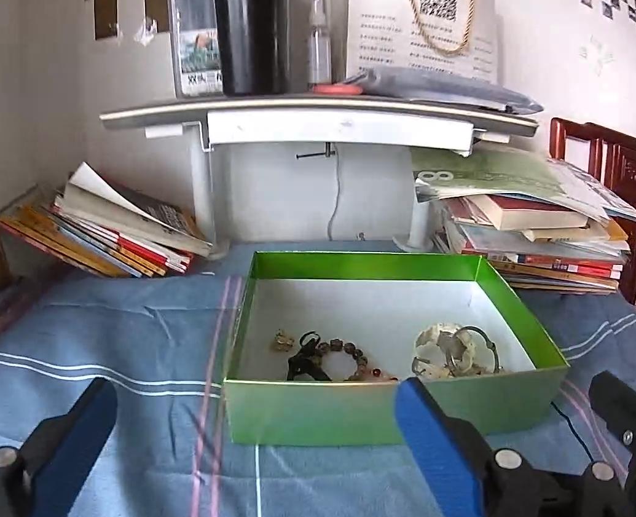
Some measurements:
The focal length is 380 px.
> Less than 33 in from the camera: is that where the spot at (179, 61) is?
yes
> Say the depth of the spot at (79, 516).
about 7.1 in
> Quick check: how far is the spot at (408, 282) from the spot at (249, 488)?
about 11.4 in
